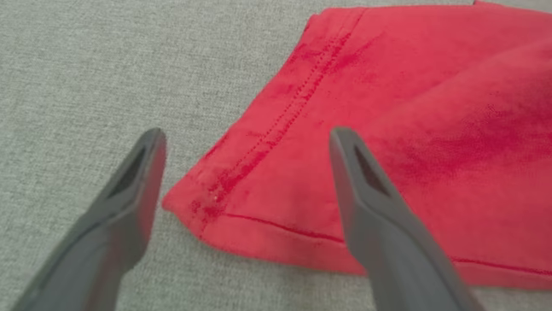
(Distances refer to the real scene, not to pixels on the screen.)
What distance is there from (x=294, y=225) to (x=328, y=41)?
0.100 m

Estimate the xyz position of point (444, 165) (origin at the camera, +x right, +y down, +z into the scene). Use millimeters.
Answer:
(67, 4, 170)

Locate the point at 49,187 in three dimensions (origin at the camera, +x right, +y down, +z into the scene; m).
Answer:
(-0.086, 0.012, 0.151)

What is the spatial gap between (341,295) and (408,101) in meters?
0.087

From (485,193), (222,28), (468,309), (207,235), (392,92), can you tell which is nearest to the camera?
(468,309)

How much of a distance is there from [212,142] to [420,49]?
0.113 meters

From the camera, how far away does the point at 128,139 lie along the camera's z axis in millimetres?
166

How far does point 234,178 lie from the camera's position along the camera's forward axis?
156 mm

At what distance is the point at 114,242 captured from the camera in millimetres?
78

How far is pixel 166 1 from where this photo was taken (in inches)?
8.95

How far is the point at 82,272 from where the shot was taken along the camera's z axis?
68mm

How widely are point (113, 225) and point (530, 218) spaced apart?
151mm

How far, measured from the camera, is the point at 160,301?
5.29 inches

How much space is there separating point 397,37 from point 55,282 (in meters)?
0.190

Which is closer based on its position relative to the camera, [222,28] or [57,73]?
[57,73]

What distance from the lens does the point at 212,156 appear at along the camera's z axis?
160 mm

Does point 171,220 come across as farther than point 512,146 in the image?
No

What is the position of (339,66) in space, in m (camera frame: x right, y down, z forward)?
(0.030, -0.043, 0.198)

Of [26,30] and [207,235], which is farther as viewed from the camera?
[26,30]

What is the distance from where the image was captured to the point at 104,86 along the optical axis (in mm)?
182

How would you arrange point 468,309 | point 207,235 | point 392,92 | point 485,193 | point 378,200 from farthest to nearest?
point 392,92 → point 485,193 → point 207,235 → point 378,200 → point 468,309

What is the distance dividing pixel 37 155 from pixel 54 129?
0.014 meters

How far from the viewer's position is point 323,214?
151 mm
